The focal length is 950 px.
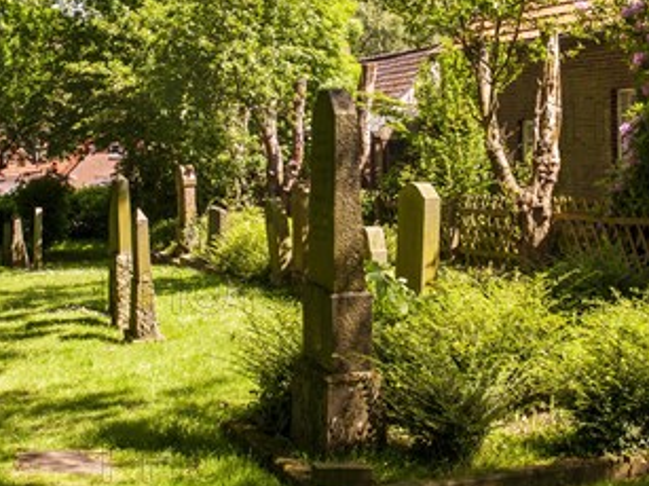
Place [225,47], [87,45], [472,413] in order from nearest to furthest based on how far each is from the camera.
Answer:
[472,413], [225,47], [87,45]

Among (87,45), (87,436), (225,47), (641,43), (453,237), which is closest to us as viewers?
(87,436)

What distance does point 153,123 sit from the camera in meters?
27.4

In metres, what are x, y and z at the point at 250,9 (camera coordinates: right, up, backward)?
(-1.67, 5.28, -21.20)

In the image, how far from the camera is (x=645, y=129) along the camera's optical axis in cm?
1167

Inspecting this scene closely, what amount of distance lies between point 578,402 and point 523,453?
518 mm

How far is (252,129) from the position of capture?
2704 cm

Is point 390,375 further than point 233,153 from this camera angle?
No

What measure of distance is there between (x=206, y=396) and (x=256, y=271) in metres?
9.57

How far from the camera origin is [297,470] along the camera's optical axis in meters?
6.07

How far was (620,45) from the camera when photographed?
12.8 metres

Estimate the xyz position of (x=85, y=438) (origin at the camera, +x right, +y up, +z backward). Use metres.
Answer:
(-1.84, -1.50, -7.40)

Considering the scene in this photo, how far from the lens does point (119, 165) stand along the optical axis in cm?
3168

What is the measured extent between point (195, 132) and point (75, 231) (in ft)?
41.1

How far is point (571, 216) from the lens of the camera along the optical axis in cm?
1389

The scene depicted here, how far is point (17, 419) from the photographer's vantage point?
8.04 metres

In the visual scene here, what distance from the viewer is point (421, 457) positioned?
6.44 meters

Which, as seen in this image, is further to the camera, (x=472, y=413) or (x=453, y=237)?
(x=453, y=237)

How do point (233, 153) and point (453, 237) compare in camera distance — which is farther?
point (233, 153)

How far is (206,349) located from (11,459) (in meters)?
4.16

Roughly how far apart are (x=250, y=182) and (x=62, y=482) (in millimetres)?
20902

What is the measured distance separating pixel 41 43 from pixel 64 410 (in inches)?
928

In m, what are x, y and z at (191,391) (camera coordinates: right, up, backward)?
(-1.22, -1.36, -8.80)
